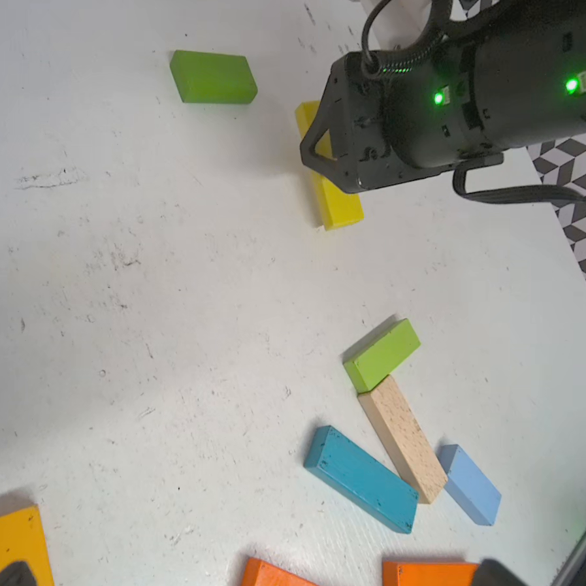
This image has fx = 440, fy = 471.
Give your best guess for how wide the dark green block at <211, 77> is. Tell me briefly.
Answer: 3.5 centimeters
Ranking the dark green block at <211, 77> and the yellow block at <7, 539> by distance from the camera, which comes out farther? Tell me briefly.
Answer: The dark green block is the farther one.
